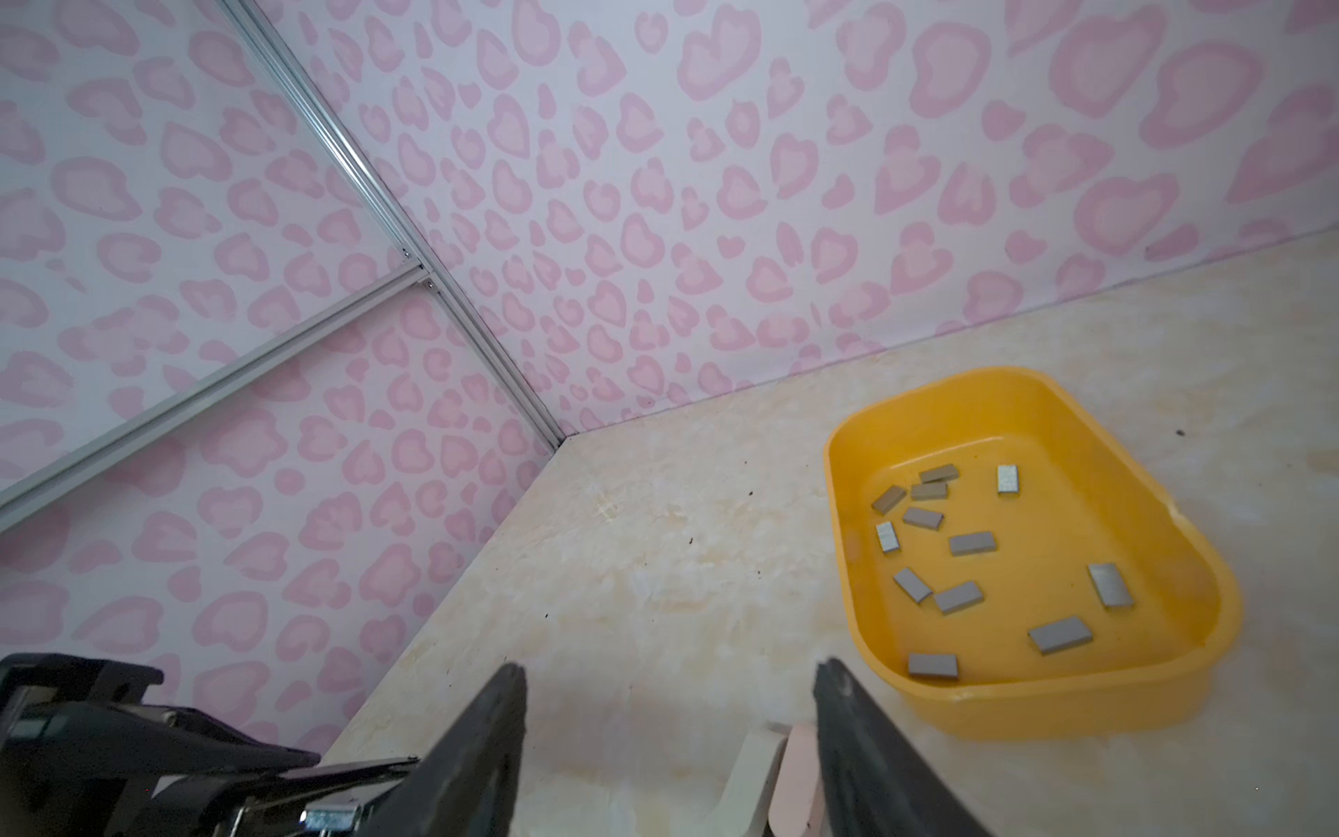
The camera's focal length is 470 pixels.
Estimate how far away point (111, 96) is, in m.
0.58
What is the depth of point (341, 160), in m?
0.76
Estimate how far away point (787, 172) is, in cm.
55.3
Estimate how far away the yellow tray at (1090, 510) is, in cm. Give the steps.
True size ≈ 23.3 cm
Edges: (1011, 367), (1058, 735)
Size in pixels = √((1058 − 1011)² + (735 − 367)²) = 371 px
Distance = focal length × true size / size in pixels = 470 × 23.3 / 371 = 29.5 cm
